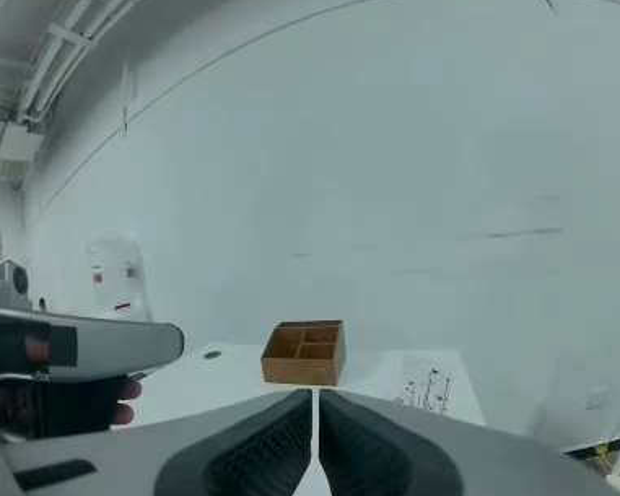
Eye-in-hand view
If you measured straight from point (347,103) to the brown wooden box at (305,353) with a ruler, what would you get? Report lengths in centimeters. Answer in a sentence.
My estimate is 88.7 cm.

What's the z-distance of the brown wooden box at (305,353) from the camera? Report lengths in centimeters. Answer in a sentence.
The brown wooden box at (305,353) sits about 59.6 cm away.

Distance between point (419,114) and point (218,226) please
Report lengths in centimeters. Tell me briefly.
Just about 95.8 cm.

How much more depth does point (321,137) have than point (419,114)? Report lengths in centimeters. Answer in a sentence.
It's 13.7 cm deeper.

